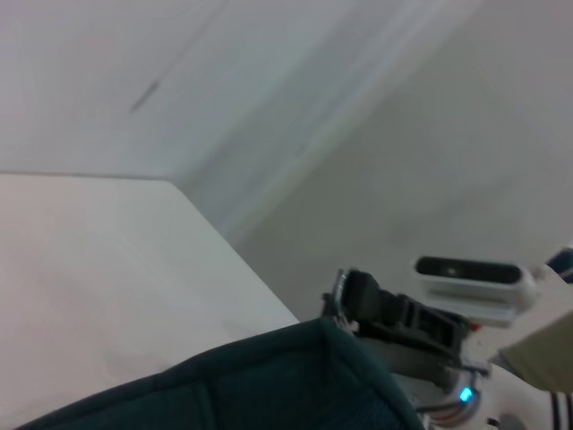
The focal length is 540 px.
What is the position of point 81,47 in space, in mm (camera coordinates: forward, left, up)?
(460, 166, 142)

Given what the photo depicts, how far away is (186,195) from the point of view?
946mm

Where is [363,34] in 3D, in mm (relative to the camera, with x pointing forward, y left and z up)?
(952, -144, 318)

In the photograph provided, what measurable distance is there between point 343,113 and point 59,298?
37.21 inches

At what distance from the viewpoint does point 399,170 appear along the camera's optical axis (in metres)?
1.53

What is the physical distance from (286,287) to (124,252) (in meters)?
1.03

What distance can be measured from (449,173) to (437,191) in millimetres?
60

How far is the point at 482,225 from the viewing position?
1559 mm

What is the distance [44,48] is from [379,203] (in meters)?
1.21

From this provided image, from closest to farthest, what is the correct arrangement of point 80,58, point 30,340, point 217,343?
point 30,340
point 80,58
point 217,343

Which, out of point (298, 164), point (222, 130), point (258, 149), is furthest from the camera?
point (298, 164)

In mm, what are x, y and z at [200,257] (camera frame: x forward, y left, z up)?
(729, 108, -53)

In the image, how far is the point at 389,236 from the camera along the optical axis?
61.24 inches

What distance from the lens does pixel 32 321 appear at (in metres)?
0.40

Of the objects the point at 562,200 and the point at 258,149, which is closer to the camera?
the point at 258,149

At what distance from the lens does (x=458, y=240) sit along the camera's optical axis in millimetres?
1567

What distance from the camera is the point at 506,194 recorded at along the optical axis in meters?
1.54

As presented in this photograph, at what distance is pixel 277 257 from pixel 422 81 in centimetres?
63.0

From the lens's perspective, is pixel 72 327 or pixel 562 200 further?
pixel 562 200

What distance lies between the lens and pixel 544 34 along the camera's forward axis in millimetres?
1450

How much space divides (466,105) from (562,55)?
273 mm

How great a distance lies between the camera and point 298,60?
82.8 centimetres

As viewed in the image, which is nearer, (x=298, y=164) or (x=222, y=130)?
(x=222, y=130)
